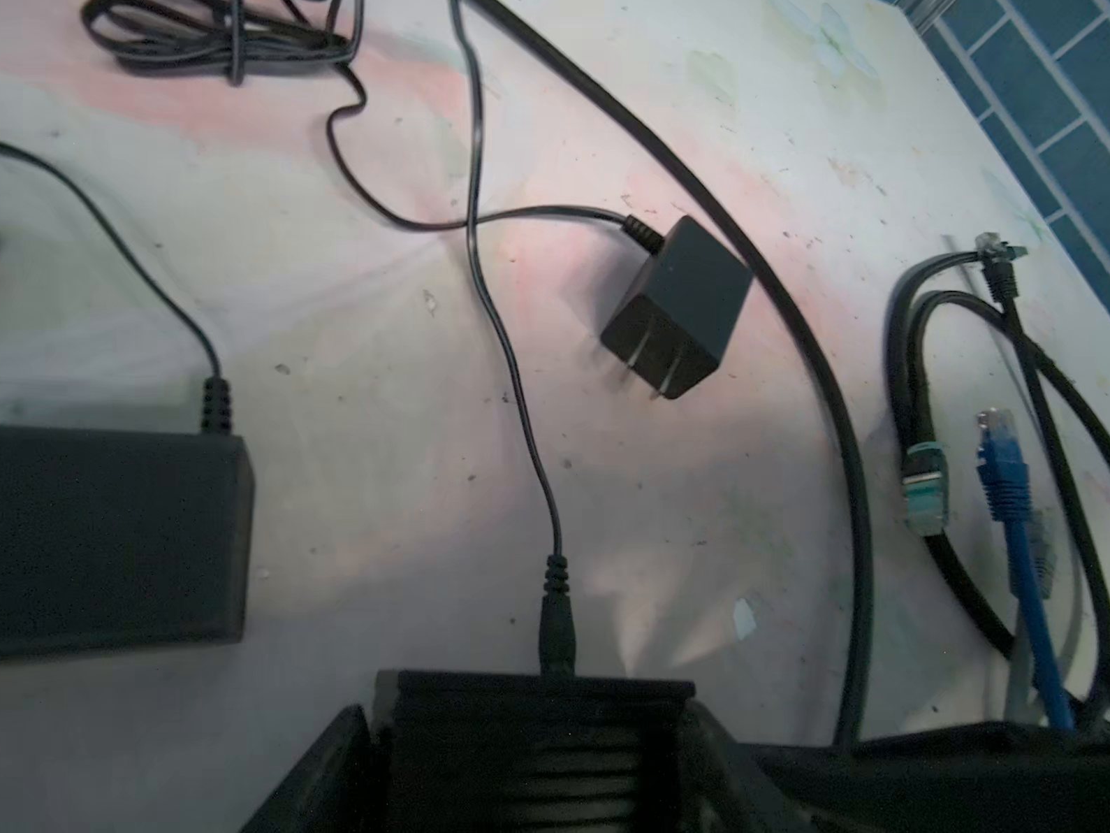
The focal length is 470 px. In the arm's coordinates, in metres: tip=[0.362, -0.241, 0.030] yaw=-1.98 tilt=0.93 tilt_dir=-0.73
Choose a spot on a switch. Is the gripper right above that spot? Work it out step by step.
Switch: pixel (541, 757)
Where the gripper would land: (514, 724)
Error right in the image ≈ 0.002 m
Error up in the image ≈ -0.005 m
Image right, in the arm's axes = (cos(yaw), sin(yaw)) = (cos(-1.98), sin(-1.98)) = (-0.398, -0.917)
Image up, in the arm's axes = (-sin(yaw), cos(yaw)) = (0.917, -0.398)
Move = error right × image right + error up × image up = 0.002 × (-0.398, -0.917) + (-0.005) × (0.917, -0.398) = (-0.005, 0.000) m
New position = tip + move = (0.362, -0.241) + (-0.005, 0.000) = (0.357, -0.241) m
Length of the move = √((-0.005)² + 0.000²) = 0.005 m
Lined up (within 0.02 m)? 0.005 < 0.02, so yes
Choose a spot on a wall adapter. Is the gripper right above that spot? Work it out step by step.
Wall adapter: pixel (679, 306)
Where the gripper would land: (514, 724)
Error right in the image ≈ 0.054 m
Error up in the image ≈ 0.107 m
Image right, in the arm's axes = (cos(yaw), sin(yaw)) = (cos(-1.98), sin(-1.98)) = (-0.398, -0.917)
Image up, in the arm's axes = (-sin(yaw), cos(yaw)) = (0.917, -0.398)
Move = error right × image right + error up × image up = 0.054 × (-0.398, -0.917) + 0.107 × (0.917, -0.398) = (0.077, -0.092) m
New position = tip + move = (0.362, -0.241) + (0.077, -0.092) = (0.439, -0.333) m
Length of the move = √(0.077² + (-0.092)²) = 0.120 m
Lined up (within 0.02 m)? 0.120 ≥ 0.02, so no
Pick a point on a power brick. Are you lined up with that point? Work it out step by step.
Power brick: pixel (49, 538)
Where the gripper would land: (514, 724)
Error right in the image ≈ -0.080 m
Error up in the image ≈ 0.027 m
Image right, in the arm's axes = (cos(yaw), sin(yaw)) = (cos(-1.98), sin(-1.98)) = (-0.398, -0.917)
Image up, in the arm's axes = (-sin(yaw), cos(yaw)) = (0.917, -0.398)
Move = error right × image right + error up × image up = -0.080 × (-0.398, -0.917) + 0.027 × (0.917, -0.398) = (0.057, 0.063) m
New position = tip + move = (0.362, -0.241) + (0.057, 0.063) = (0.419, -0.178) m
Length of the move = √(0.057² + 0.063²) = 0.085 m
Lined up (within 0.02 m)? 0.085 ≥ 0.02, so no
